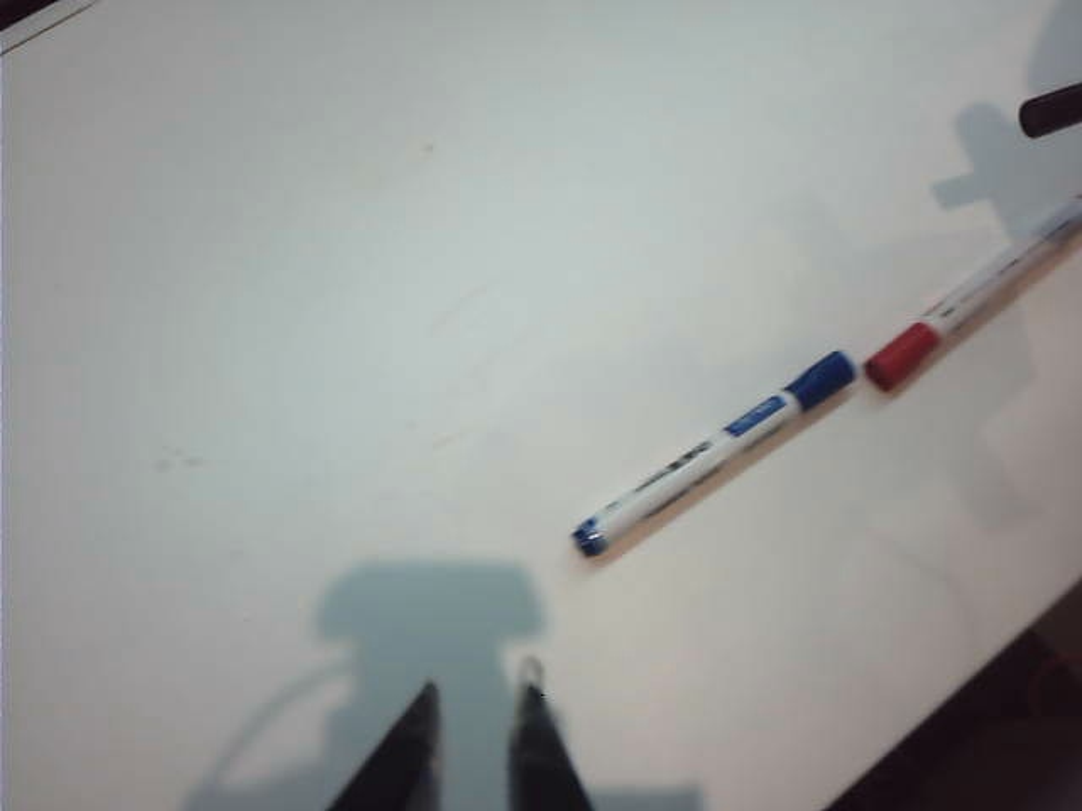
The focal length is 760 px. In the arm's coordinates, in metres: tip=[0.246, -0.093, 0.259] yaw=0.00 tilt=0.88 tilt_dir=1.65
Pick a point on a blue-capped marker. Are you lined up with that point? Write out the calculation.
Blue-capped marker: pixel (712, 451)
Going straight down, the gripper lands at: (582, 711)
Error right in the picture ≈ 0.055 m
Error up in the picture ≈ 0.105 m
Picture right, in the arm's axes = (cos(yaw), sin(yaw)) = (cos(0.00), sin(0.00)) = (1.000, 0.000)
Picture up, in the arm's axes = (-sin(yaw), cos(yaw)) = (0.000, 1.000)
Move = error right × picture right + error up × picture up = 0.055 × (1.000, 0.000) + 0.105 × (0.000, 1.000) = (0.055, 0.105) m
Target = tip + move = (0.246, -0.093) + (0.055, 0.105) = (0.301, 0.012) m
Length of the move = √(0.055² + 0.105²) = 0.119 m
Lined up (within 0.02 m)? 0.119 ≥ 0.02, so no
